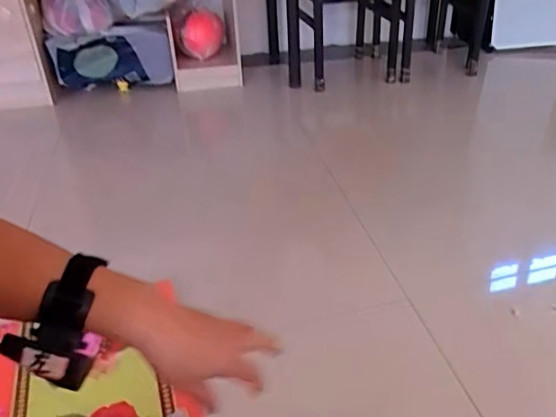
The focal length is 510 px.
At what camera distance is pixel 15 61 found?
5.471ft

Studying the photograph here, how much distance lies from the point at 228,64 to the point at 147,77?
290 millimetres

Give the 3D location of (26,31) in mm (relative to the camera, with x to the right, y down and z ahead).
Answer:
(-792, -567, 1703)

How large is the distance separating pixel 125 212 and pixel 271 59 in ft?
3.089

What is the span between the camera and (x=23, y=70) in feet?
5.537

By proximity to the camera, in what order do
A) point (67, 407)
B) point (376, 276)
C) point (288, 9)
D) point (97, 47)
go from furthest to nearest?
point (288, 9) → point (97, 47) → point (376, 276) → point (67, 407)

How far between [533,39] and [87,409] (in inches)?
100.37

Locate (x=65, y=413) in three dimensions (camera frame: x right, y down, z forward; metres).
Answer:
(-0.324, 0.315, 0.852)

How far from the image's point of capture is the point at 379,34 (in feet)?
7.157

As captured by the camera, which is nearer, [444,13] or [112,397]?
[112,397]

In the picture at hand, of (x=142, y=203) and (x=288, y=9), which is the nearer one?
(x=288, y=9)

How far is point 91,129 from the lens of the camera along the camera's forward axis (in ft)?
6.981

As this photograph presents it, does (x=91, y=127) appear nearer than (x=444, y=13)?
Yes

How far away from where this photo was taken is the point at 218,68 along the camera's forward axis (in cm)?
190.1

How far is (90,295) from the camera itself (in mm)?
433

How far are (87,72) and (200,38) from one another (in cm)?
40.2

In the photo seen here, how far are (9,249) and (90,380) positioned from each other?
540mm

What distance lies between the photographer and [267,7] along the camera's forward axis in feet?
6.845

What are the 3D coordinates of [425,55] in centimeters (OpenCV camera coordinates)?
(73.5, -75.9, 245.2)

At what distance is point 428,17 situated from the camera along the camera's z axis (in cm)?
241.6

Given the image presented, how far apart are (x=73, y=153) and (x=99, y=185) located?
17.6 cm

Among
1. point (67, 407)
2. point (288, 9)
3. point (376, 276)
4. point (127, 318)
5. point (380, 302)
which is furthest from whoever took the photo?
point (288, 9)

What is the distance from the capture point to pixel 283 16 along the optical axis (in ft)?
6.698
